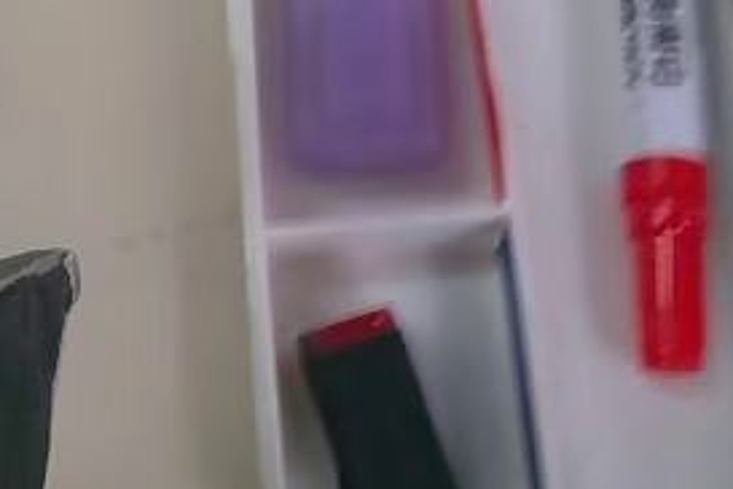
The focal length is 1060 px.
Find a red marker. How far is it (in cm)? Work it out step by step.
Position in the image: (664, 178)
Edge pixels: (619, 19), (697, 15)
Size in pixels = √((697 - 619)² + (19 - 15)²) = 78 px
Actual size ≈ 1.3 cm
Distance = focal length · actual size / size in pixels = 1060 · 1.3 / 78 = 17.7 cm
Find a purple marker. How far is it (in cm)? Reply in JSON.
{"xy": [366, 9], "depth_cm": 17.7}
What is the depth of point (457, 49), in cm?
17.8
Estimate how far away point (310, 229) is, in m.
0.17
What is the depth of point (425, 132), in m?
0.17
